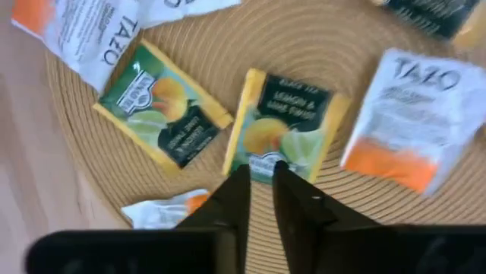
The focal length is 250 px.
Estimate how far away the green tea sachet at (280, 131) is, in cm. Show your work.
Actual size ~ 6.4 cm
Endpoints: (236, 120), (329, 145)
Size in pixels = sqrt((329 - 236)**2 + (145 - 120)**2) = 96 px
Distance = focal length * actual size / size in pixels = 250 * 6.4 / 96 = 16.7 cm
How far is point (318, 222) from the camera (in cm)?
6.1
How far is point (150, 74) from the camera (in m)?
0.167
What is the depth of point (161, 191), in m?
0.199
